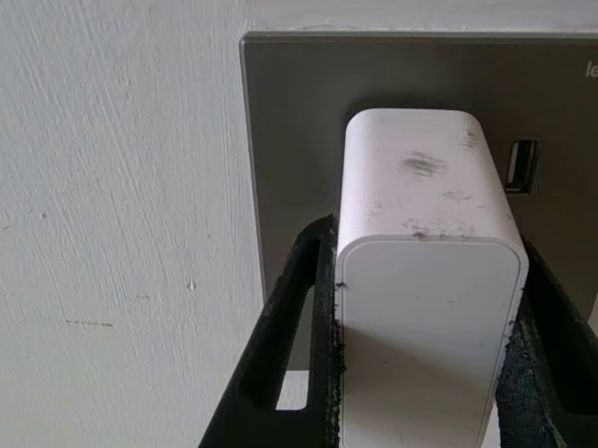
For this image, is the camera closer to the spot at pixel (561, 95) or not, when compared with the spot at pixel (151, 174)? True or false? true
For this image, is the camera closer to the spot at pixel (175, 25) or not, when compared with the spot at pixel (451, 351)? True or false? false
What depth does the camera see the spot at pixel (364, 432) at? 113 mm
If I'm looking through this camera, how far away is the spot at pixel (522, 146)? 127 mm
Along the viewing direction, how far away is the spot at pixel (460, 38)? 117 mm
